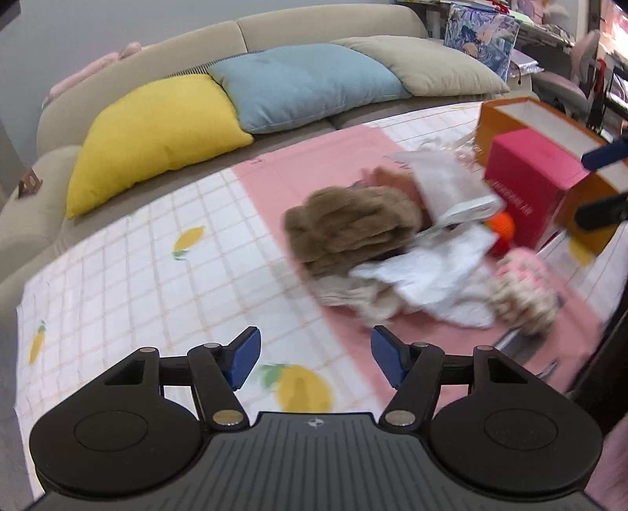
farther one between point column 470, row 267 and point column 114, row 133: point column 114, row 133
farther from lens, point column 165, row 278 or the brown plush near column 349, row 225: point column 165, row 278
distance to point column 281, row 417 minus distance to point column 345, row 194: -7 in
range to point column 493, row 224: 12 in
